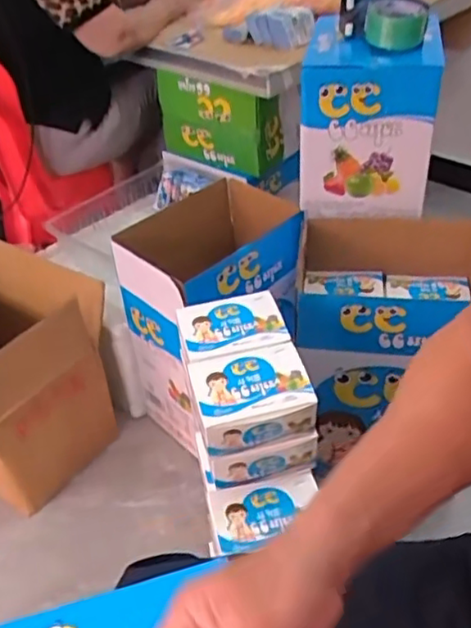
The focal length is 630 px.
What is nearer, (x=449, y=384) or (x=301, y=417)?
(x=449, y=384)

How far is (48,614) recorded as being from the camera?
0.512 metres

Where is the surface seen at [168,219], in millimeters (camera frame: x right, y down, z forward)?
(-129, -182, 1199)

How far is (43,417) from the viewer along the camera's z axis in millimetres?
1138

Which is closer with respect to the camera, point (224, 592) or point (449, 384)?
point (224, 592)

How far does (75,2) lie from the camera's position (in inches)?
48.99

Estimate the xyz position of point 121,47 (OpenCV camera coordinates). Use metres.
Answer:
(-0.263, -0.617, 1.434)

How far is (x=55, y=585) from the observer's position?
114.8 cm

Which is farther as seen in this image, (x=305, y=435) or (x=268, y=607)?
(x=305, y=435)

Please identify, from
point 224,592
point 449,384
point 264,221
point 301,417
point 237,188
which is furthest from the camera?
point 264,221

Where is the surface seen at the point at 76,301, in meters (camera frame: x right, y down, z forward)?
(-0.296, -0.023, 1.163)

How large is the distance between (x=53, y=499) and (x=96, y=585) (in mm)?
183

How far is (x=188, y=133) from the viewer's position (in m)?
1.483

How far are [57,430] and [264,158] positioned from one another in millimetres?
750

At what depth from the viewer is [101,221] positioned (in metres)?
1.491

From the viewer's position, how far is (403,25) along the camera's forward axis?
98.1 centimetres

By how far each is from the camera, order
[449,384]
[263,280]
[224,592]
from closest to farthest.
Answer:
[224,592]
[449,384]
[263,280]

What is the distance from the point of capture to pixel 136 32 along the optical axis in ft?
4.659

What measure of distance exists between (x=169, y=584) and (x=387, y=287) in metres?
0.729

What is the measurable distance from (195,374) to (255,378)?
76mm

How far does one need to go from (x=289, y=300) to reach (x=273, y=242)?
13.4 cm

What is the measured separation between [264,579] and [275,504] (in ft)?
1.437

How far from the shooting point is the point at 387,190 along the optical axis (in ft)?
3.608
